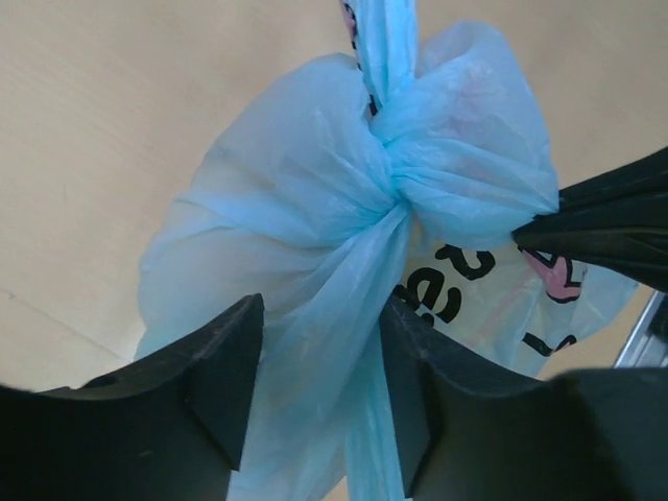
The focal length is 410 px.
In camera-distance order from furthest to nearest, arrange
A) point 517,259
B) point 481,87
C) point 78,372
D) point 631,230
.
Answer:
point 78,372 > point 517,259 > point 481,87 > point 631,230

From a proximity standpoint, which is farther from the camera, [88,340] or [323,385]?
[88,340]

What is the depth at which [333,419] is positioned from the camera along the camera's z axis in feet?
0.477

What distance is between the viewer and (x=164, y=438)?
0.065 metres

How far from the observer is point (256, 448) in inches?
5.84

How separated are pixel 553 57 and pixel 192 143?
280 mm

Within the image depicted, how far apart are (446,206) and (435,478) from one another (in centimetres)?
7.6

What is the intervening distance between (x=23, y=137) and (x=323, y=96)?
213 millimetres

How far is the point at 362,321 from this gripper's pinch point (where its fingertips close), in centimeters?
2.2

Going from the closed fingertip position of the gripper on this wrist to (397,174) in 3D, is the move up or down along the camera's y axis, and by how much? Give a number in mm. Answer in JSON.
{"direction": "up", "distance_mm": 42}

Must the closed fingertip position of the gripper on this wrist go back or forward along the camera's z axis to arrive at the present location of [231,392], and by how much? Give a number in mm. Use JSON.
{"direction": "back", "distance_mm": 45}

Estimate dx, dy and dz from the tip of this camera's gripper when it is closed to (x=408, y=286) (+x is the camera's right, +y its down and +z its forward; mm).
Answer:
(33, -5, 7)

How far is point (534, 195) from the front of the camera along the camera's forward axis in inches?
4.82

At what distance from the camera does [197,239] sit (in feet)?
0.547

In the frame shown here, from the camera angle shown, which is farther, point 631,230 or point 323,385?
point 323,385

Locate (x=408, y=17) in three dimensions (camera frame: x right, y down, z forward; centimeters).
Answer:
(2.4, -8.0, 13.6)

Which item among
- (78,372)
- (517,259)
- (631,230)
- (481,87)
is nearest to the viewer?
(631,230)

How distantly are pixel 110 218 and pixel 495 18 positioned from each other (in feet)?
1.010

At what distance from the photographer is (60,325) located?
248 mm

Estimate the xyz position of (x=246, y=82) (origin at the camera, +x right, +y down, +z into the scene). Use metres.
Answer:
(-0.059, -0.115, 0.268)

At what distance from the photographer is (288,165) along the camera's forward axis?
0.142m

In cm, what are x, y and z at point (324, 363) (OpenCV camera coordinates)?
(-0.4, 3.6, 13.6)

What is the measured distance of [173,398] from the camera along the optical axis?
69 millimetres

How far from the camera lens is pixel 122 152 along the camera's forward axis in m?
0.254

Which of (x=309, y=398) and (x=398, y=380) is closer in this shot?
(x=398, y=380)

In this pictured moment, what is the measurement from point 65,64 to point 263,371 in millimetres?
234

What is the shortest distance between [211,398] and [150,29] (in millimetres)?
258
